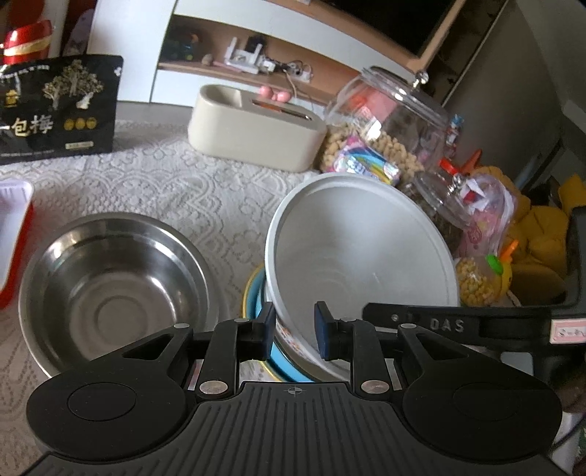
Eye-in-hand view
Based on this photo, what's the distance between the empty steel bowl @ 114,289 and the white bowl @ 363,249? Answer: roughly 9.3 inches
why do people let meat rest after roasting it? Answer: resting helps the meat hold on to its juices when you cut it.
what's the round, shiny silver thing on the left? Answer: it's an empty metal bowl.
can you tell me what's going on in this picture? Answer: a black robot gripper is holding a tilted bowl above some other bowls, with jars and containers sitting behind them.
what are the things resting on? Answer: a pale, lacy patterned surface
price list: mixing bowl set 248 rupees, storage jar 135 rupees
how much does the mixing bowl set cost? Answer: the mixing bowl set costs 248 rupees.
